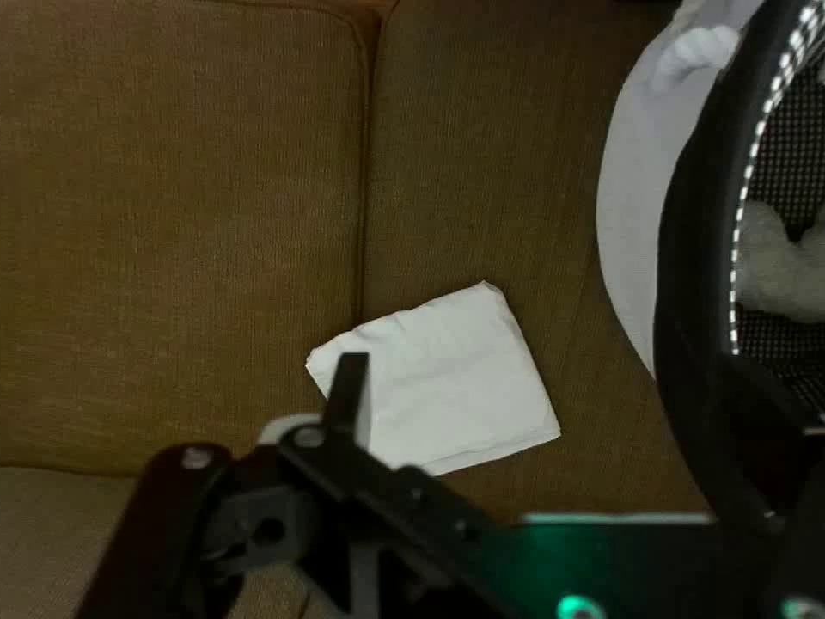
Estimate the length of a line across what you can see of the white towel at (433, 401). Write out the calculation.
Real size ≈ 19.5 cm
Edge pixels: (402, 311), (457, 468)
Apparent size = √((457 − 402)² + (468 − 311)²) = 166 px
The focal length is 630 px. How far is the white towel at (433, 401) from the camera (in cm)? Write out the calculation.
Distance from the camera = focal length × real size / apparent size = 630 × 19.5 / 166 = 74.0 cm
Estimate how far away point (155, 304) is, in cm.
76.1
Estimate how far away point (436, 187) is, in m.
0.68
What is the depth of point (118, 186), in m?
0.74
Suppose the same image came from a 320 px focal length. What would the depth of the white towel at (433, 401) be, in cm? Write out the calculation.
Distance from the camera = focal length × real size / apparent size = 320 × 19.5 / 166 = 37.6 cm
